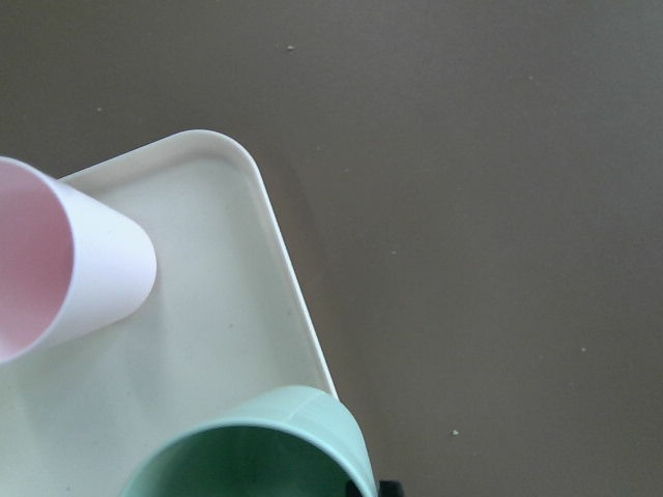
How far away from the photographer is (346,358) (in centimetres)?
24.0

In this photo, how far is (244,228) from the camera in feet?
0.815

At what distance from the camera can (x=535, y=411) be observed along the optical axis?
0.748 feet

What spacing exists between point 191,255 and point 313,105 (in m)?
0.102

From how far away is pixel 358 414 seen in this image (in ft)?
0.776

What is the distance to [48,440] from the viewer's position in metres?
0.251

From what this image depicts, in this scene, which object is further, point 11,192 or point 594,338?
point 594,338

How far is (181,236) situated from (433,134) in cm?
14.1

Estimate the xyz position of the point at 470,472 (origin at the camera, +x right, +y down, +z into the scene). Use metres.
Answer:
(0.066, 0.108, 0.229)

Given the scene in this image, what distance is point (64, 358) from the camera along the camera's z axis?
9.99 inches

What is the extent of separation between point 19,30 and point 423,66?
0.231m

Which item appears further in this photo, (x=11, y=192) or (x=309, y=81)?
(x=309, y=81)

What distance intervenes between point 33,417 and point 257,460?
12.6 cm

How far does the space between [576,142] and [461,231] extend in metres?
0.071

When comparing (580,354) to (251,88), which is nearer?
(580,354)

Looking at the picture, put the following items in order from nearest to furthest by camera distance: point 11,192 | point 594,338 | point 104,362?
point 11,192, point 594,338, point 104,362

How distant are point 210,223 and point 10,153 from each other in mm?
125

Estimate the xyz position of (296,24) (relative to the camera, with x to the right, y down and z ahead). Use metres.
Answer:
(-0.019, -0.119, 0.256)

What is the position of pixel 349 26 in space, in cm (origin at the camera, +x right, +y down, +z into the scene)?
(0.9, -11.7, 25.3)

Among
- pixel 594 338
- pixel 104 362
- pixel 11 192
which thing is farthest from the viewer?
pixel 104 362

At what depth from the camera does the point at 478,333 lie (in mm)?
234

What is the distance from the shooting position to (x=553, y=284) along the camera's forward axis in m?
0.232

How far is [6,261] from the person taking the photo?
0.220 metres
